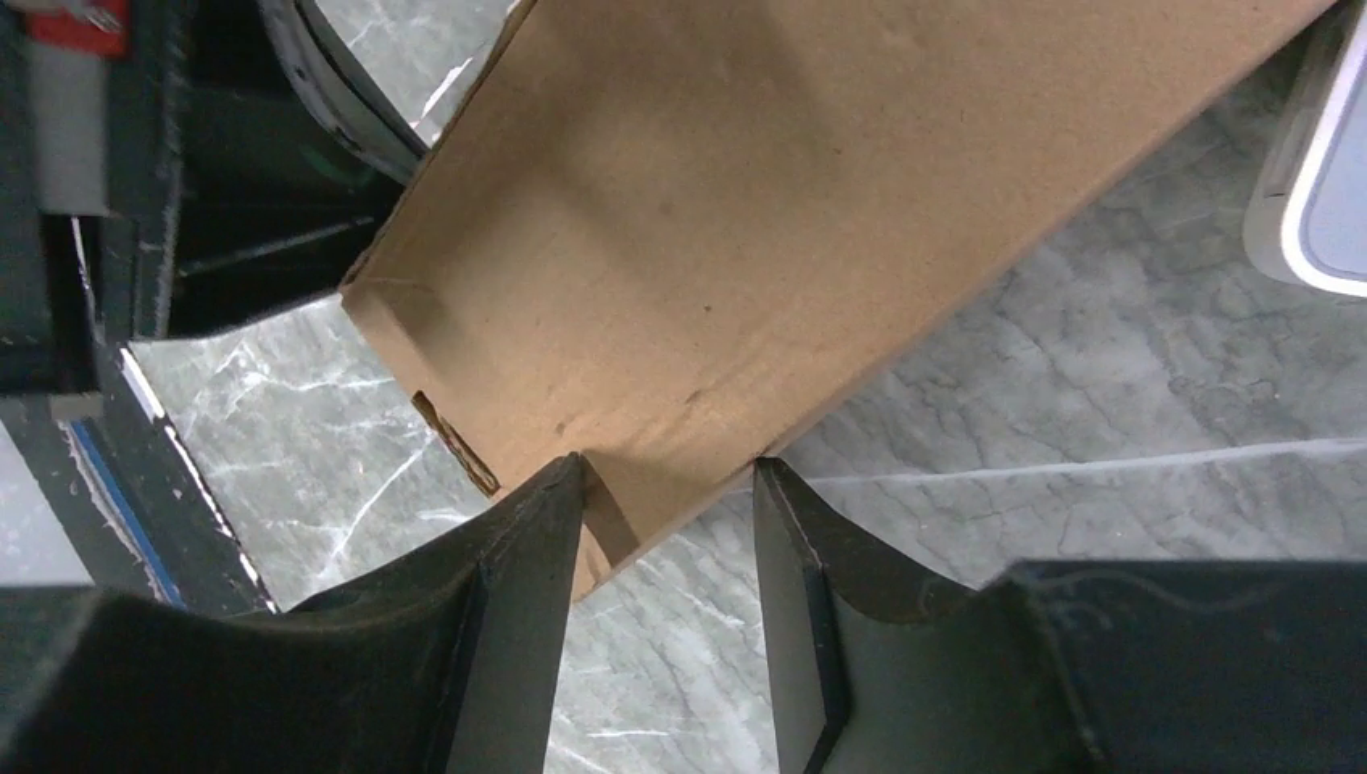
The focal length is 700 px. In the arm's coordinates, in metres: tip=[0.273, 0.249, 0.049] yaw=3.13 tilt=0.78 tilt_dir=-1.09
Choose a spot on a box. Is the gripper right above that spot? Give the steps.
Box: pixel (732, 181)
Going straight down, the gripper lands at: (669, 471)
Offset right in the image ≈ 0.018 m
Offset up in the image ≈ 0.058 m
Image right, in the arm's axes = (cos(yaw), sin(yaw)) = (cos(3.13), sin(3.13)) = (-1.000, 0.012)
Image up, in the arm's axes = (-sin(yaw), cos(yaw)) = (-0.012, -1.000)
Move = offset right * image right + offset up * image up = 0.018 * (-1.000, 0.012) + 0.058 * (-0.012, -1.000) = (-0.019, -0.058) m
Goal = tip + move = (0.273, 0.249) + (-0.019, -0.058) = (0.254, 0.191) m
Distance to move = sqrt((-0.019)^2 + (-0.058)^2) = 0.061 m
Lined up (within 0.02 m)? 0.061 >= 0.02, so no
